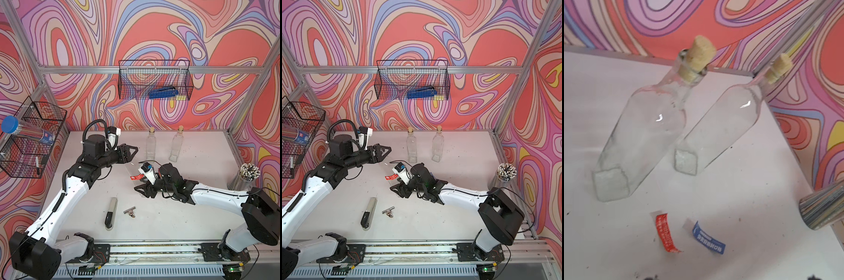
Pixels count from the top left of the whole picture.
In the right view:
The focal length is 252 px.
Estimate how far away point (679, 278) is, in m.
0.39
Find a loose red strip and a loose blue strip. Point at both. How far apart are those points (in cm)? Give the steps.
Loose red strip: at (667, 238), depth: about 40.9 cm
Loose blue strip: at (709, 240), depth: about 45.1 cm
Offset across the image: about 6.6 cm
Depth offset = 45.1 - 40.9 = 4.2 cm
Straight-line distance = sqrt(offset across the image^2 + depth offset^2) = sqrt(6.6^2 + 4.2^2) = 7.8 cm
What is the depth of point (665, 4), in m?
0.53
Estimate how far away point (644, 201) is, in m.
0.42
